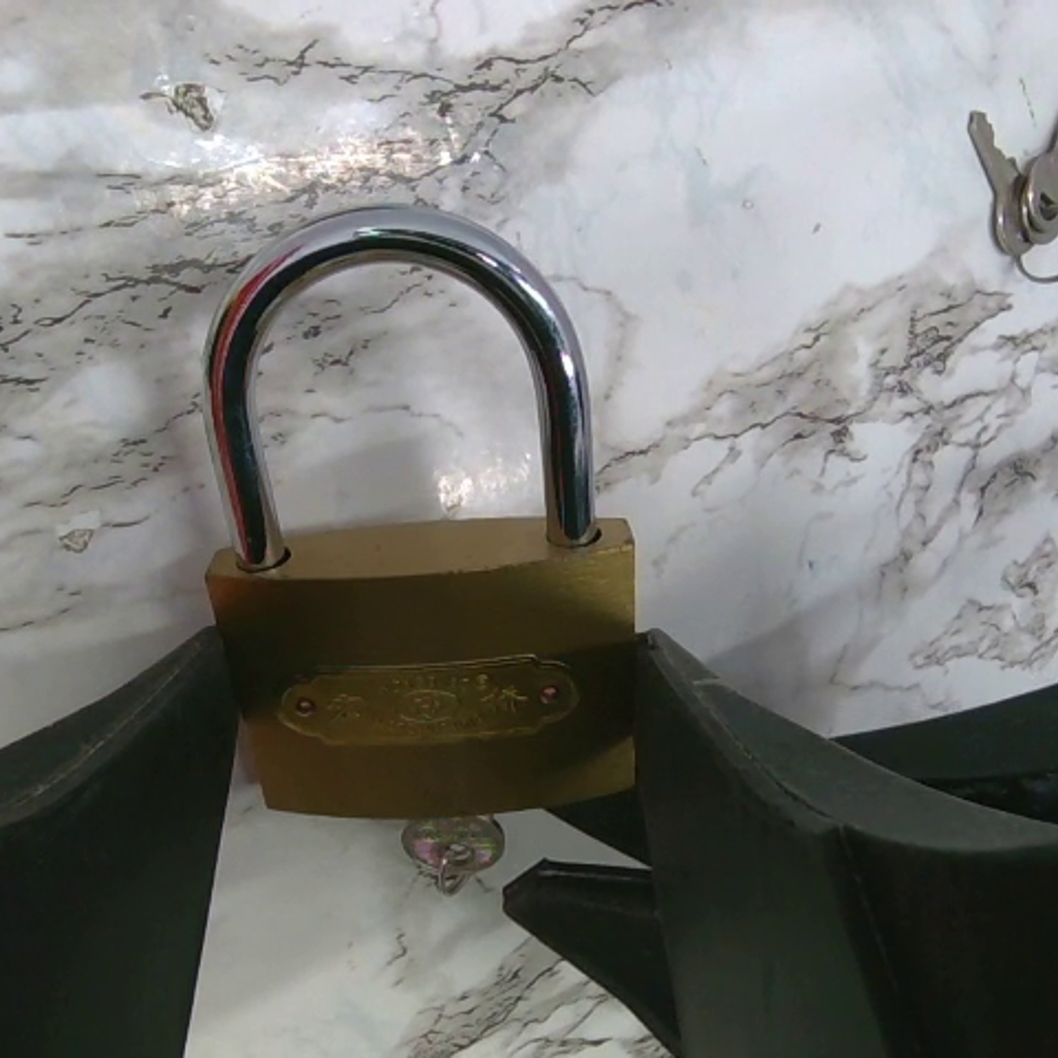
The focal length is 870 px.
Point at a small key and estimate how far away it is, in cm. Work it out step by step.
Location: (999, 166)
Endpoints: (985, 115), (1020, 254)
Size in the image = sqrt((1020 - 985)**2 + (254 - 115)**2) = 143 px
Physical size ~ 3.7 cm
Distance from the camera = focal length * physical size / size in the image = 870 * 3.7 / 143 = 22.5 cm
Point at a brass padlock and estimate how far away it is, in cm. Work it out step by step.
Location: (430, 666)
Endpoints: (229, 514), (590, 510)
Size in the image = sqrt((590 - 229)**2 + (514 - 510)**2) = 361 px
Physical size ~ 5.4 cm
Distance from the camera = focal length * physical size / size in the image = 870 * 5.4 / 361 = 13.0 cm
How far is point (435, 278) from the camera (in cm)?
15.5
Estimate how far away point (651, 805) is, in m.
0.128
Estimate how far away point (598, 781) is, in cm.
15.0
